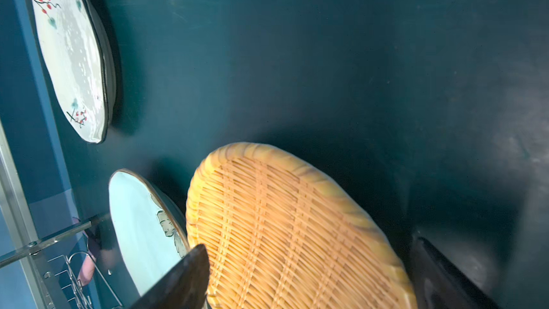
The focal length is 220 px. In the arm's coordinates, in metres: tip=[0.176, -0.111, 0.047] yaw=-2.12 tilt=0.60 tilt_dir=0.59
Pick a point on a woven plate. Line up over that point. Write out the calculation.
Woven plate: at (307, 272)
Spot straight below the gripper: (325, 224)
Offset right in the picture ~ -0.014 m
Offset up in the picture ~ -0.042 m
Picture right, in the arm's axes = (cos(yaw), sin(yaw)) = (cos(-2.12), sin(-2.12)) = (-0.522, -0.853)
Picture up, in the arm's axes = (-sin(yaw), cos(yaw)) = (0.853, -0.522)
Move = offset right * picture right + offset up * picture up = -0.014 * (-0.522, -0.853) + (-0.042) * (0.853, -0.522) = (-0.029, 0.034) m
Target = tip + move = (0.176, -0.111) + (-0.029, 0.034) = (0.147, -0.077) m
Distance to move = sqrt((-0.029)**2 + 0.034**2) = 0.045 m
Lined up before moving (within 0.02 m)? 0.045 >= 0.02, so no
